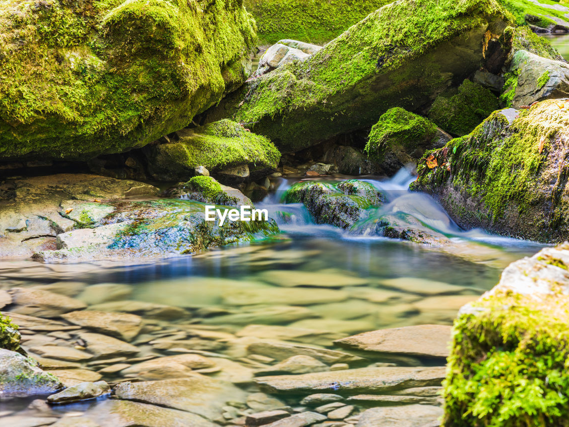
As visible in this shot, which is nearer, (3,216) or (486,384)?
(486,384)

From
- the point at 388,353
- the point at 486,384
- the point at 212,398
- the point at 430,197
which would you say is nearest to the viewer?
the point at 486,384

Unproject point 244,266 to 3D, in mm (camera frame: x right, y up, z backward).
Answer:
(-434, -577, -5126)

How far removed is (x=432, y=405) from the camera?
204cm

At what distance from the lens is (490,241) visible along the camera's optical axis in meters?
5.89

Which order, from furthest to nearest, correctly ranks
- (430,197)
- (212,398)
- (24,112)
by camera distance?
(430,197)
(24,112)
(212,398)

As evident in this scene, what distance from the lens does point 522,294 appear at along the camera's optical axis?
141cm

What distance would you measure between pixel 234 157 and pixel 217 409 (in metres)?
6.05

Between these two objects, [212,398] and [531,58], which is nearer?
[212,398]

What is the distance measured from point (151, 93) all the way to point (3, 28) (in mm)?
1770

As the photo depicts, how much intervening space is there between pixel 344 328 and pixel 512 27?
774 cm

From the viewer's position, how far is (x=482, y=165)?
631 centimetres

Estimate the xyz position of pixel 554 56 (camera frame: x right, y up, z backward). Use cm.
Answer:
(626, 363, -1094)

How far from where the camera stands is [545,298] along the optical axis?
139 centimetres

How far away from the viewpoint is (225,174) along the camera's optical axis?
799cm

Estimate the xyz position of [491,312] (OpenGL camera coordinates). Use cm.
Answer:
(57, -27, -130)

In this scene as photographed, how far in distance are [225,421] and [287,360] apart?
71 centimetres

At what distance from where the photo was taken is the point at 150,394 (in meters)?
2.21

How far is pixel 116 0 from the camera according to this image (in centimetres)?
589

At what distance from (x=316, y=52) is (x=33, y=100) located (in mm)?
5821

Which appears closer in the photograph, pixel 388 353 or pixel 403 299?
pixel 388 353

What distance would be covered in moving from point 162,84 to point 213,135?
2.29m

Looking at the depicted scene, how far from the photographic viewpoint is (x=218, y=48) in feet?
26.0
